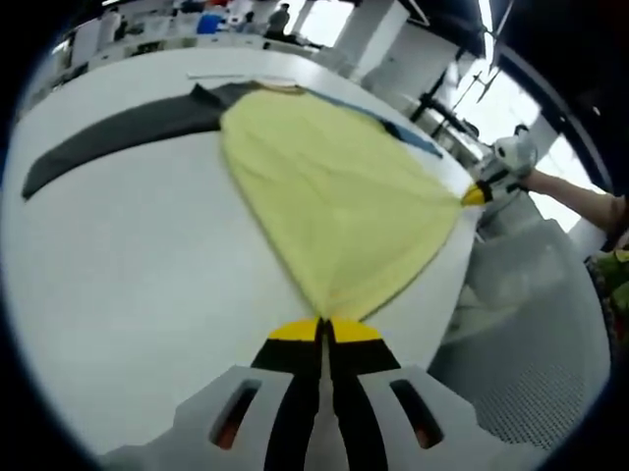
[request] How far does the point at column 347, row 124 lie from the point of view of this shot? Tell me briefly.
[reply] Roughly 34.8cm from the viewpoint.
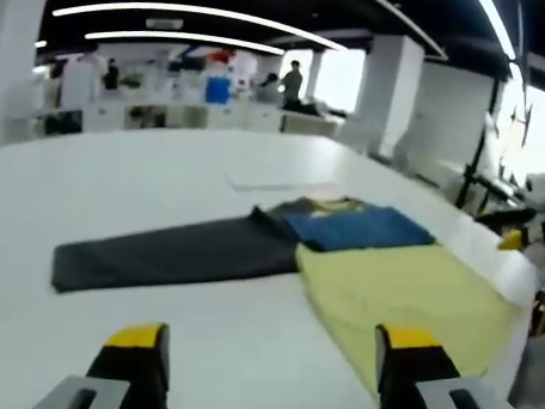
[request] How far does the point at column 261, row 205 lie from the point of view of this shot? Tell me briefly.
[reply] Roughly 46.4cm from the viewpoint.
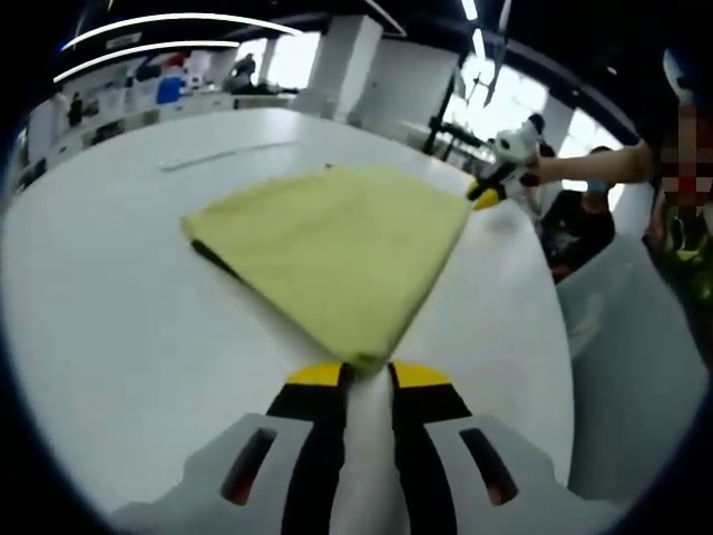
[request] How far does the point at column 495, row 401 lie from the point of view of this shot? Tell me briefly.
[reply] Roughly 12.6cm from the viewpoint.
